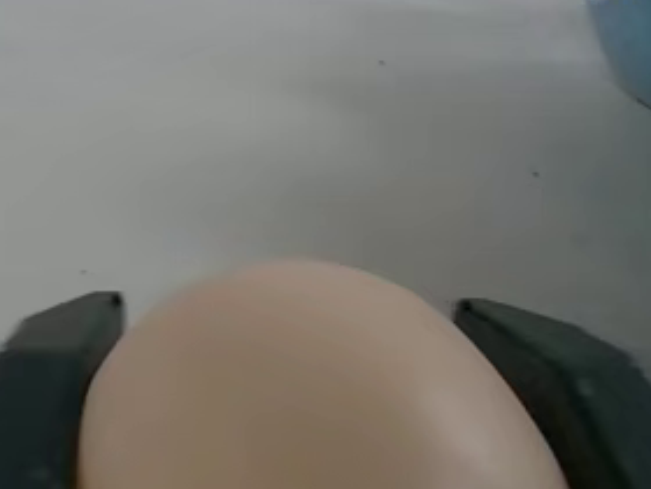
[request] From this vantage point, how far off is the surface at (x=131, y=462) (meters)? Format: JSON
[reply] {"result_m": 0.066}
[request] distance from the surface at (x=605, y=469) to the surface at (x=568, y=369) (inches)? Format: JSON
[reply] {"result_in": 0.5}
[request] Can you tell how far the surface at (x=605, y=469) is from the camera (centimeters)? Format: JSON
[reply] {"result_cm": 7.0}
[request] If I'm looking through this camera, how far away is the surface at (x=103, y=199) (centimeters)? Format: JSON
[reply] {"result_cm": 13.3}
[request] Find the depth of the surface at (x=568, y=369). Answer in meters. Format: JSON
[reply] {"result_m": 0.080}
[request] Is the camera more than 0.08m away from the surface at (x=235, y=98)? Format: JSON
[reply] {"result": true}
